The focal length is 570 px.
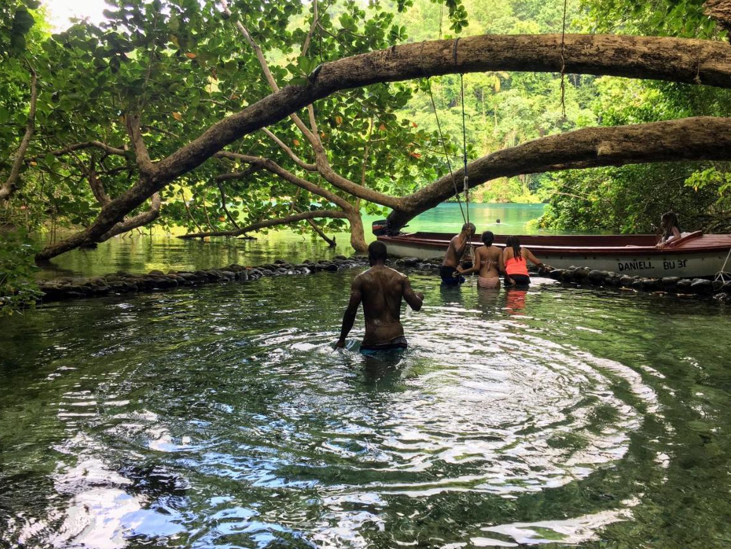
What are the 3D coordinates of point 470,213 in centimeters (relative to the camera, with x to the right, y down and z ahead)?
(902, -526, 4929)

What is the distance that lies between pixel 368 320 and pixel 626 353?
3155 mm

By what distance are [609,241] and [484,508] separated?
45.2 feet

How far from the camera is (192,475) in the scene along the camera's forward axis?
147 inches

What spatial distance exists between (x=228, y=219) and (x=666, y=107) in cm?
1325

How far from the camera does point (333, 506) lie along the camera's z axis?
3.32m

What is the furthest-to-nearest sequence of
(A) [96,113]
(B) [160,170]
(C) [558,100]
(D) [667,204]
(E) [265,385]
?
1. (C) [558,100]
2. (D) [667,204]
3. (A) [96,113]
4. (B) [160,170]
5. (E) [265,385]

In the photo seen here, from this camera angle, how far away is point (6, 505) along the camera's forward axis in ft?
10.9

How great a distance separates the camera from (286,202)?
1888 centimetres

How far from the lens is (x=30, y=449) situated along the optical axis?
4126 mm

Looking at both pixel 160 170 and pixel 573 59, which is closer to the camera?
pixel 573 59

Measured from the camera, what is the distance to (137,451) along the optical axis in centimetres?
411

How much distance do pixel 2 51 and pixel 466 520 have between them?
8.50 metres

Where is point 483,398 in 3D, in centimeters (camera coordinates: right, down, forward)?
(108, 114, 523)

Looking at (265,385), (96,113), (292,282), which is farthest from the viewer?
(292,282)

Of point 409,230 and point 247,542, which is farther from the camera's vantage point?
point 409,230

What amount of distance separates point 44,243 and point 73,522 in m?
19.8

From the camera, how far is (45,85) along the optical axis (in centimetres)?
1064

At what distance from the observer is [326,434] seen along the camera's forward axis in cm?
440

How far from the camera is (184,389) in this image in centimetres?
557

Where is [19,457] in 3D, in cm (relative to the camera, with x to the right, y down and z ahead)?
(-241, 128, 398)

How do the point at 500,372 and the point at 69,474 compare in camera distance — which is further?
the point at 500,372

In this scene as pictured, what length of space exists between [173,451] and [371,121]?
1271 cm
